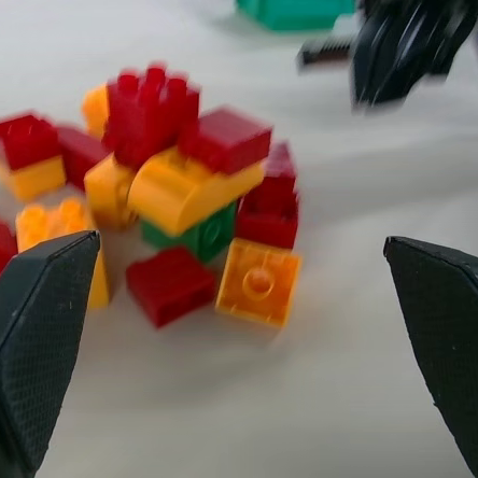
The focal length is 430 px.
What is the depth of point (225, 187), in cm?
19.3
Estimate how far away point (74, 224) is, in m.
0.18
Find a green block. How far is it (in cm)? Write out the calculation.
Position in the image: (206, 240)
Endpoints: (151, 245), (233, 230)
Span in the image = sqrt((233 - 151)^2 + (245 - 230)^2) = 83 px
Physical span ≈ 4.3 cm
Distance from the camera = focal length * physical span / span in the image = 430 * 4.3 / 83 = 22.3 cm
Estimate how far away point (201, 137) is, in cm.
18.4
